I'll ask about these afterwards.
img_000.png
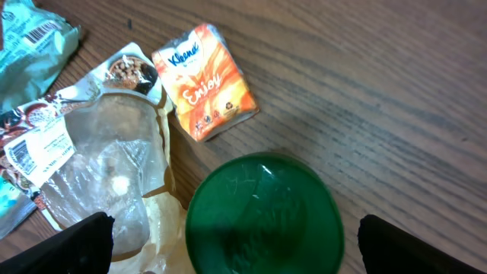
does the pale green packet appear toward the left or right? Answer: Left
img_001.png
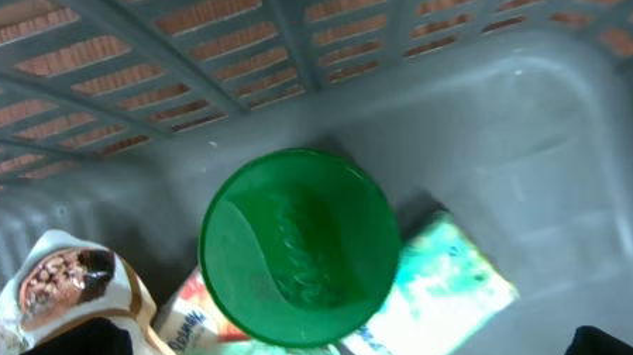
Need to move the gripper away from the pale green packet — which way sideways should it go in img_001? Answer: Left
